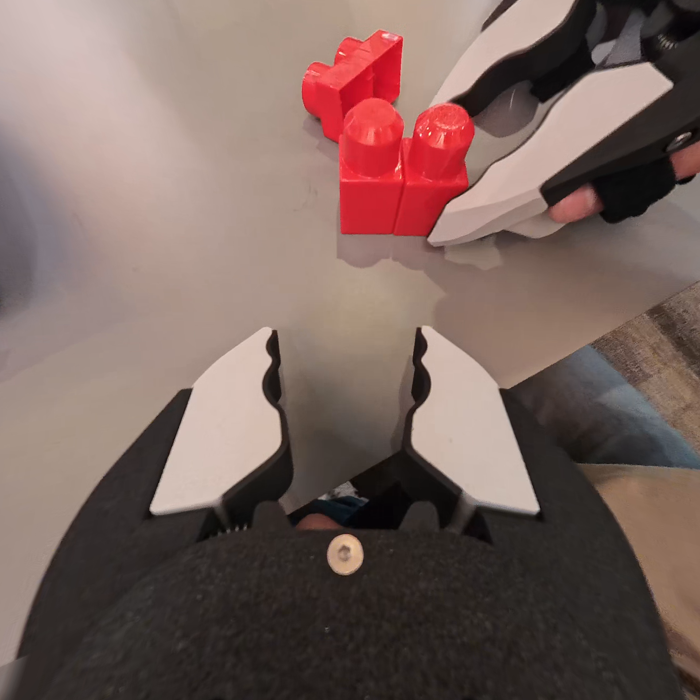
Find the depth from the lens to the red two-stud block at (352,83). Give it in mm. 180 mm
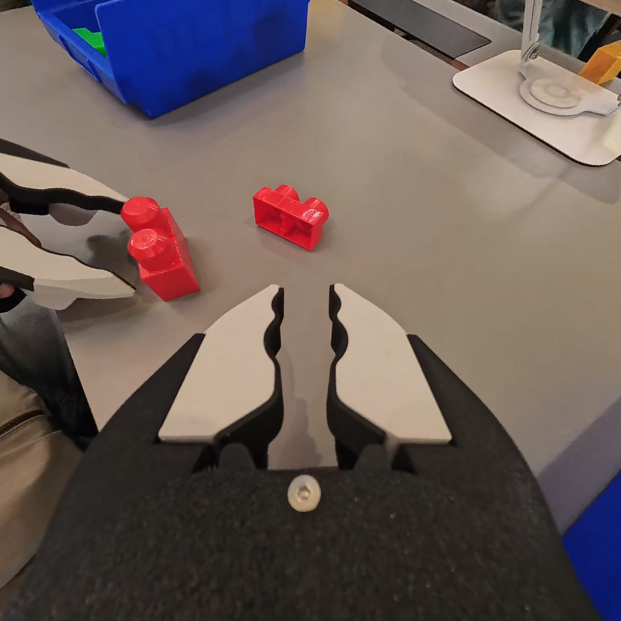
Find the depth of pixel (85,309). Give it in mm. 223 mm
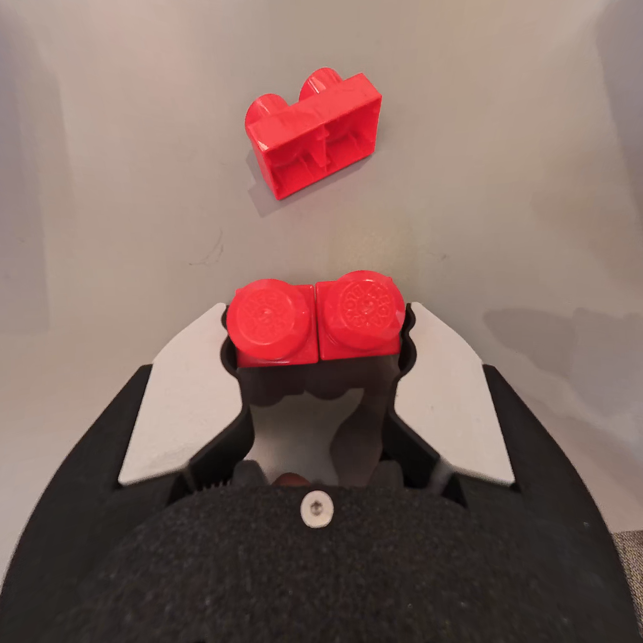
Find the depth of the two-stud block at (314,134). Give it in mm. 129 mm
